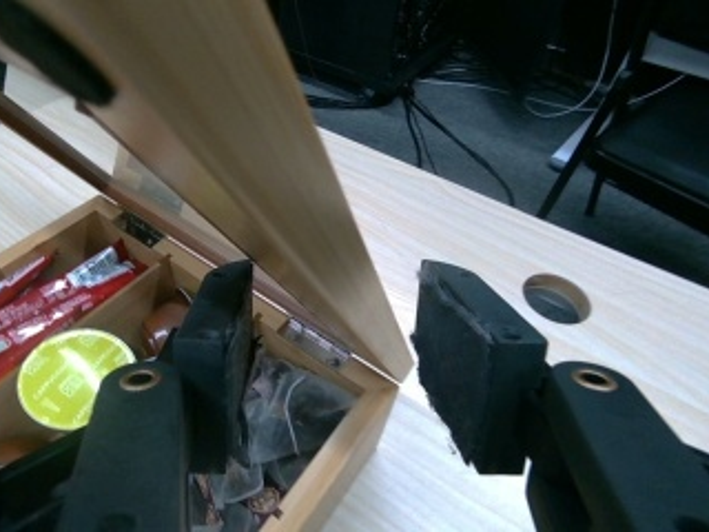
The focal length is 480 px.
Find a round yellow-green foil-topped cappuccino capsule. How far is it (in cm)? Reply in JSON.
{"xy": [67, 364], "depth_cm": 23.0}
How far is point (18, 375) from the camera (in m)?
0.231
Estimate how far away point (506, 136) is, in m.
1.659
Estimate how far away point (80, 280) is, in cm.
28.3
